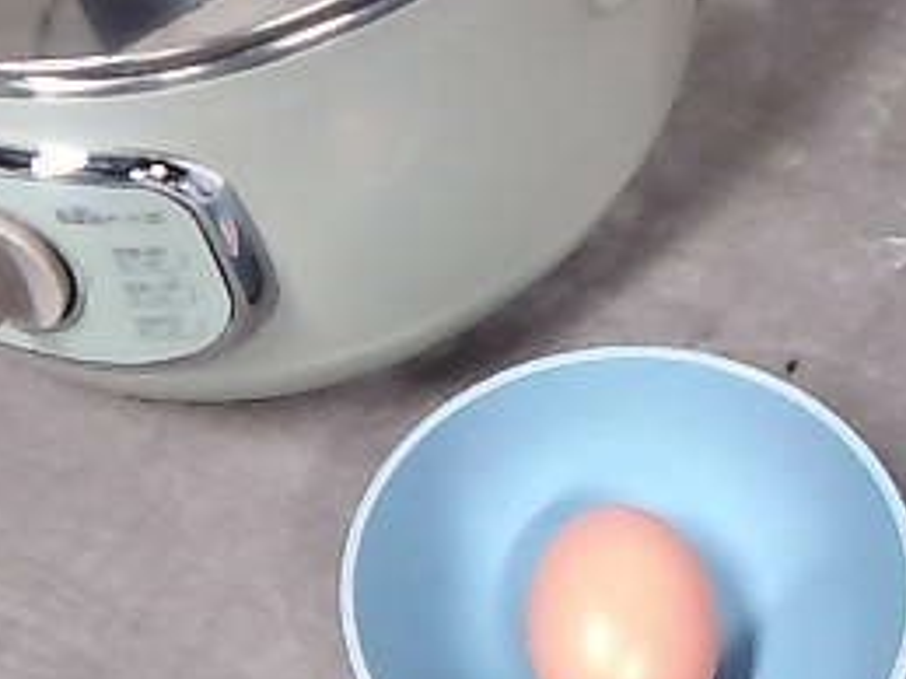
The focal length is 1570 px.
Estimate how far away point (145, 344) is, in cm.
39.4
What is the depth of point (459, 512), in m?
0.38
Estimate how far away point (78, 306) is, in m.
0.39
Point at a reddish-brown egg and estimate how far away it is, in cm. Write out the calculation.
Pixel: (624, 628)
Edges: (529, 630), (718, 630)
Apparent size = 718 - 529 = 189 px
Physical size ~ 4.1 cm
Distance from the camera = focal length * physical size / apparent size = 1570 * 4.1 / 189 = 34.1 cm
